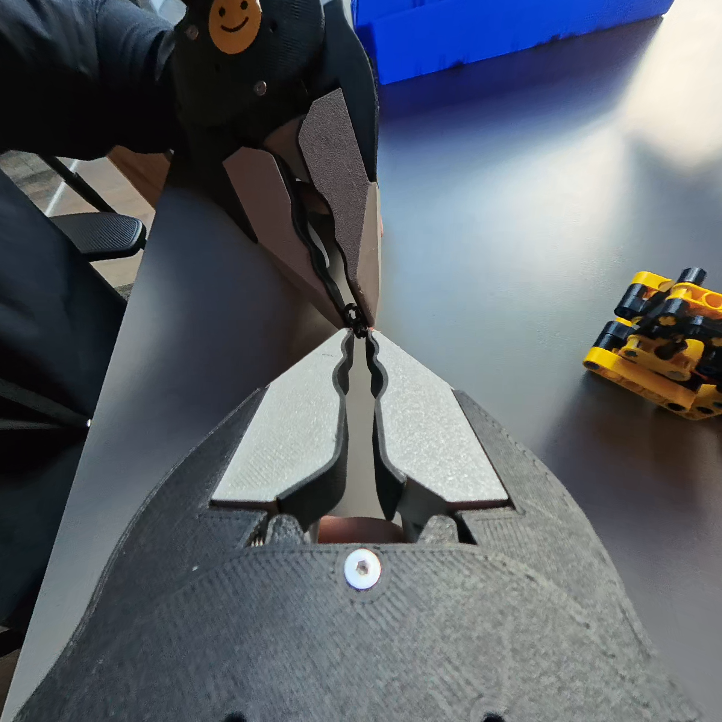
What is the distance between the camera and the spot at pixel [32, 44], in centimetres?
Close to 22.7cm.
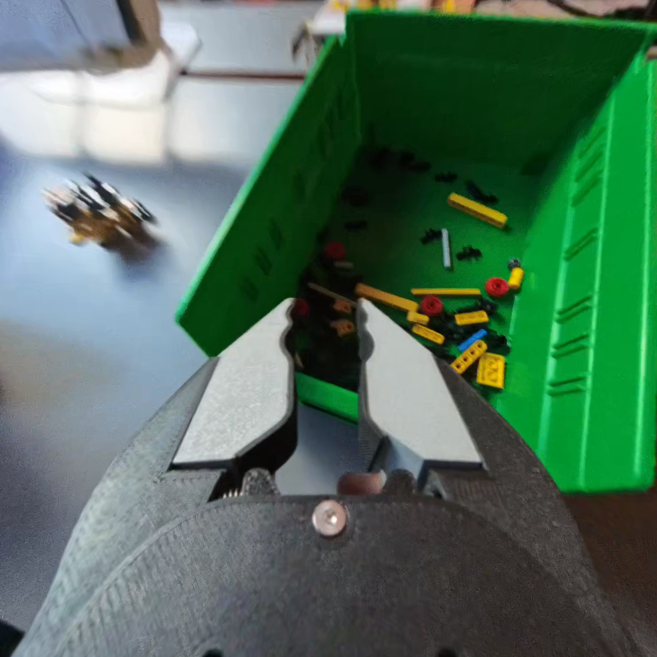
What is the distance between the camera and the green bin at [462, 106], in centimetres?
Close to 24.4cm.
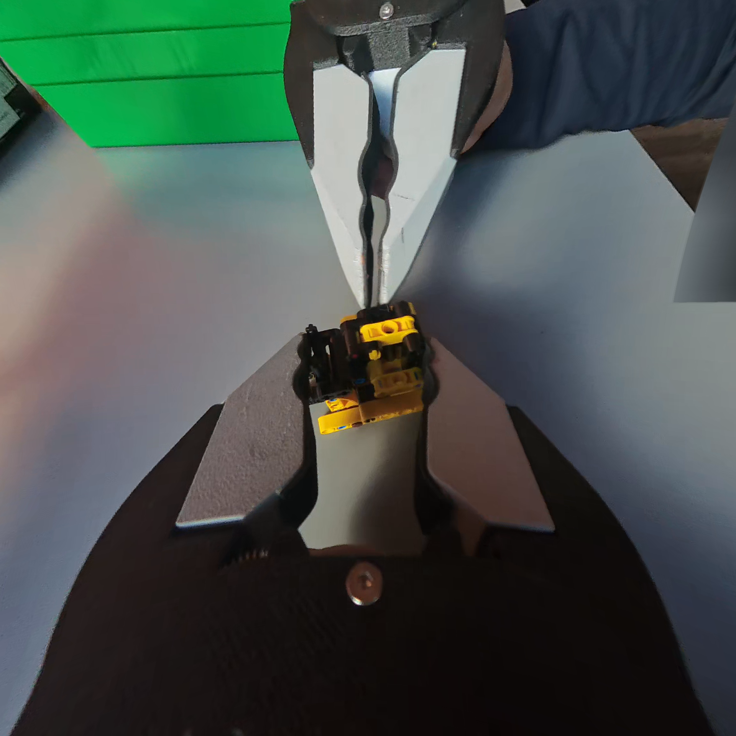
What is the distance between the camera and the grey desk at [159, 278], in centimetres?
Close to 22.0cm.
